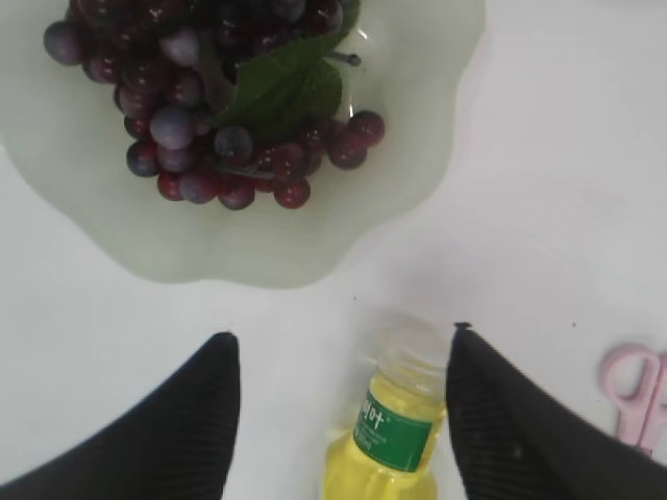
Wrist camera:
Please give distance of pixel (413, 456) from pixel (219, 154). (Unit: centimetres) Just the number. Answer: 17.0
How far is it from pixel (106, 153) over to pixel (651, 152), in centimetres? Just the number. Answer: 27.5
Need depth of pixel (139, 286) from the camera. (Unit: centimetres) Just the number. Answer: 29.5
